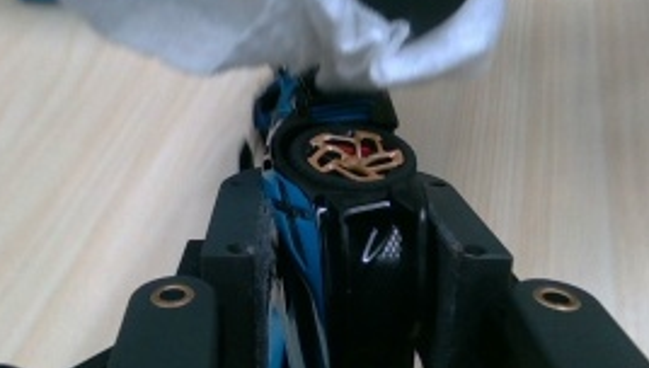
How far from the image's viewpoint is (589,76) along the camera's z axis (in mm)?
238

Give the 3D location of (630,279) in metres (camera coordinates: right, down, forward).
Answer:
(0.099, 0.031, 0.179)

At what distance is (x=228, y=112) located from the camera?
0.775 feet

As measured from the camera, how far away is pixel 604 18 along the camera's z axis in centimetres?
26.2

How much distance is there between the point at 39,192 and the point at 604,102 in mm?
241

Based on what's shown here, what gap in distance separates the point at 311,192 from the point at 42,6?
0.979 feet

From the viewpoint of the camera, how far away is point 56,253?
0.194 metres

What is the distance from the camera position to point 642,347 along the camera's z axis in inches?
6.50

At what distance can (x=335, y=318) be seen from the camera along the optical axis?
7.5 cm

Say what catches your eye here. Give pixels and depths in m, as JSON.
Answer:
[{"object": "small black-and-blue toy car", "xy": [342, 250], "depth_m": 0.076}]

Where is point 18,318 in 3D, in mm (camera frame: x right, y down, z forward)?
(-109, 48, 178)

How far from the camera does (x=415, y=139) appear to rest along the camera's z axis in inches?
8.69

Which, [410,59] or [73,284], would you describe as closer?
[410,59]

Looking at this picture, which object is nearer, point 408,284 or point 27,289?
point 408,284

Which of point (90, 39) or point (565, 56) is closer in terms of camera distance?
point (565, 56)

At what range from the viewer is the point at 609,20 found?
0.261 metres

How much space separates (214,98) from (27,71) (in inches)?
4.26

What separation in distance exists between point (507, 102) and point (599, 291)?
3.50 inches
